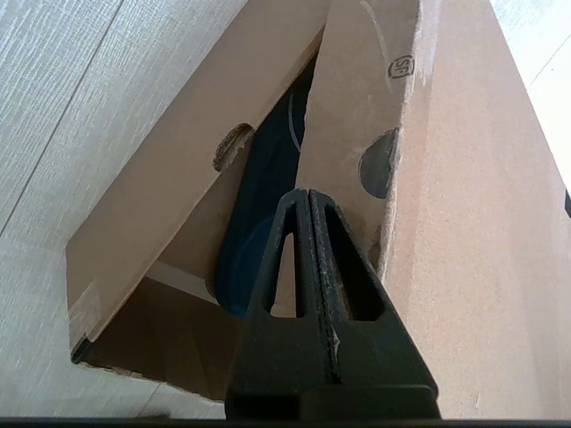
Of pixel 102,107 and pixel 50,319, the camera is farther from pixel 50,319.
In terms of distance to the camera, between pixel 536,33 and pixel 147,21 the larger belongs to pixel 536,33.
The camera's distance to pixel 16,230 comes out to 0.291 meters.
Pixel 16,230 lies at a distance from pixel 50,319 of about 0.095 meters.
Measured from the camera, pixel 88,406 is 0.400 meters away.
